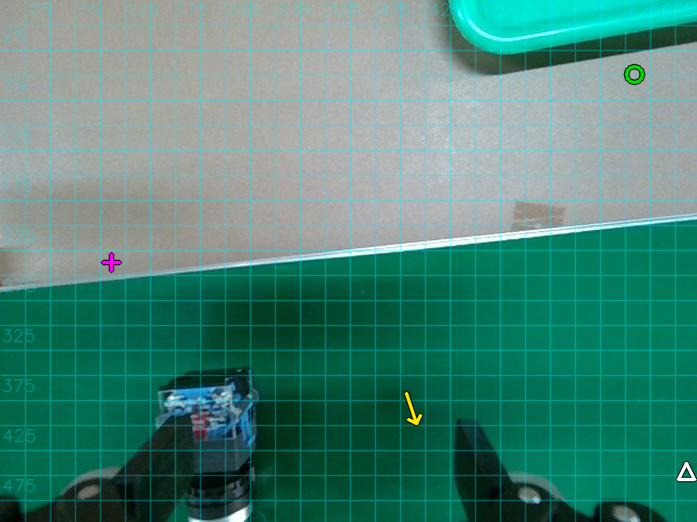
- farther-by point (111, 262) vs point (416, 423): 8.3 cm.
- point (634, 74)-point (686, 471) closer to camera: Point (686, 471).
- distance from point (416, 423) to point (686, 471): 12.4 cm.
